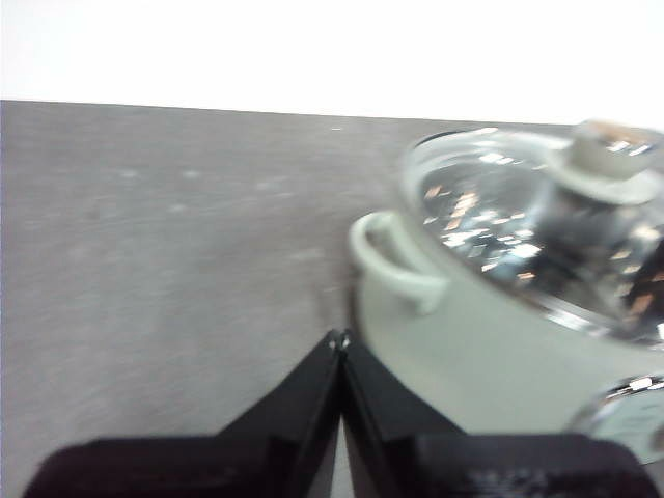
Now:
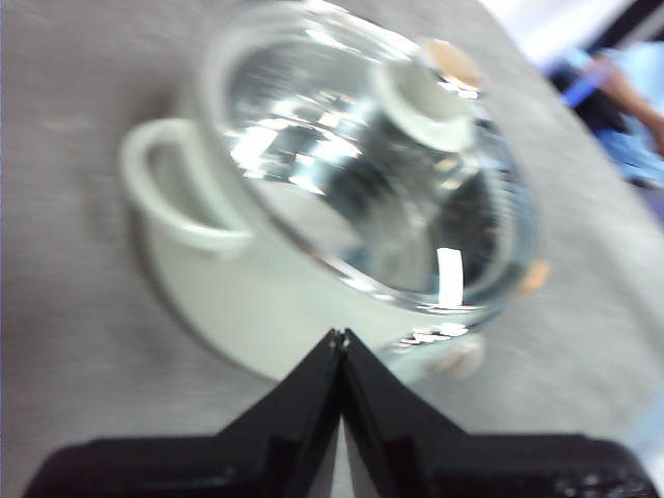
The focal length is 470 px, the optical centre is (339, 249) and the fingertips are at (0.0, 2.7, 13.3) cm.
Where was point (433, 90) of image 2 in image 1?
[603, 154]
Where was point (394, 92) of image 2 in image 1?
[567, 167]
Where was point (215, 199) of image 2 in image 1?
[415, 259]
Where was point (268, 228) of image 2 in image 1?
[462, 273]
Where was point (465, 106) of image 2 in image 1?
[639, 161]
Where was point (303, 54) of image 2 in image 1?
[478, 172]
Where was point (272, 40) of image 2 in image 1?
[451, 164]
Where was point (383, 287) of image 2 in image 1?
[595, 317]
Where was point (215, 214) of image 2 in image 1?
[416, 269]
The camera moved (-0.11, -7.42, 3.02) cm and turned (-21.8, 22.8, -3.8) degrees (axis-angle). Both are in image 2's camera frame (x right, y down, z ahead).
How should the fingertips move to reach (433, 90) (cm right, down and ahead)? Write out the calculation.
Match in image 1: (603, 154)
Lens distortion: small
Without the rotation = (603, 154) rotated by (21.8, -22.8, 3.8) degrees = (423, -18)
Shift in y = -18 - 90 = -108 px
Pixels from centre = -18 - 249 = -267 px
Depth = (focal length * move down - pixels from centre * move ahead) / shift = (470 * (-7.42) - (-267) * 3.02) / (-108) = (-3487.4 - (-806.34)) / (-108) = -2681.06 / (-108) = 24.8 cm
Right of the camera = (x - centre x) * depth / focal length = (433 - 339) * 24.8 / 470 = 5.0 cm
Down from the camera = (y - centre y) * depth / focal length = (90 - 249) * 24.8 / 470 = -8.4 cm
From the fingertips = (right, down, depth) - fingertips = (5.0, -8.4, 24.8) - (0.0, 2.7, 13.3) = (5.0, -11.1, 11.5) cm
Would the fingertips close on that exact spot? no
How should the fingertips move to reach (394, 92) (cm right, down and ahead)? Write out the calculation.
Match in image 1: (567, 167)
Lens distortion: small
Without the rotation = (567, 167) rotated by (21.8, -22.8, 3.8) degrees = (389, -10)
Shift in y = -10 - 92 = -102 px
Pixels from centre = -10 - 249 = -259 px
Depth = (focal length * move down - pixels from centre * move ahead) / shift = (470 * (-7.42) - (-259) * 3.02) / (-102) = (-3487.4 - (-782.18)) / (-102) = -2705.22 / (-102) = 26.5 cm
Right of the camera = (x - centre x) * depth / focal length = (394 - 339) * 26.5 / 470 = 3.1 cm
Down from the camera = (y - centre y) * depth / focal length = (92 - 249) * 26.5 / 470 = -8.9 cm
From the fingertips = (right, down, depth) - fingertips = (3.1, -8.9, 26.5) - (0.0, 2.7, 13.3) = (3.1, -11.6, 13.2) cm
Would the fingertips close on that exact spot? no
